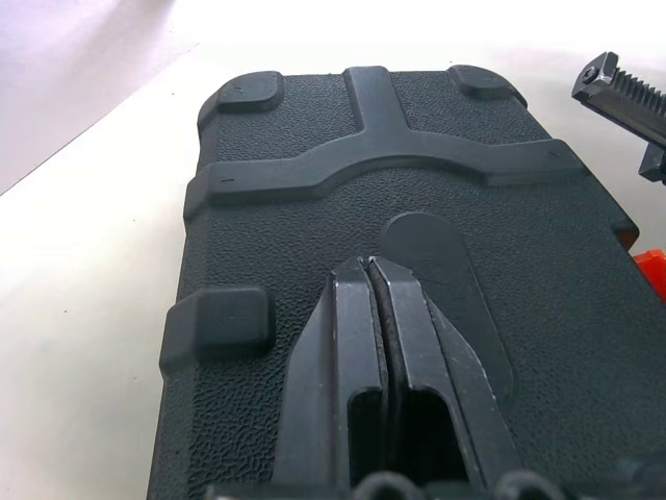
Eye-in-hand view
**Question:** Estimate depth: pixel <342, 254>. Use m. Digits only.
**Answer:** 0.106

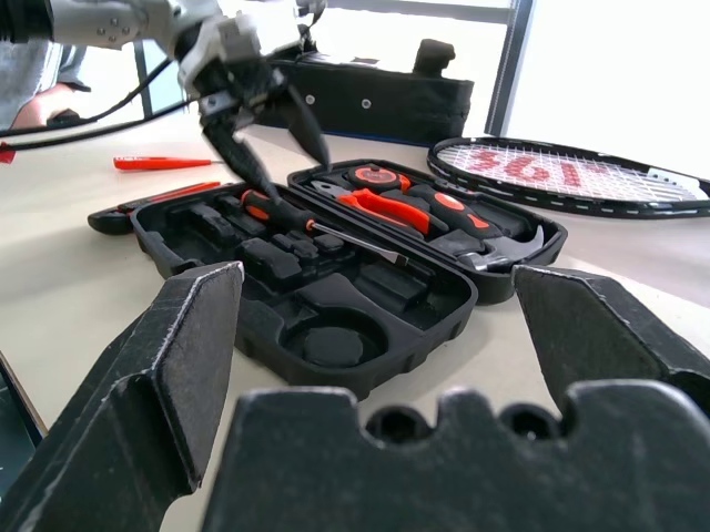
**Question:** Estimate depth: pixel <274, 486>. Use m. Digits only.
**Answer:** 0.043

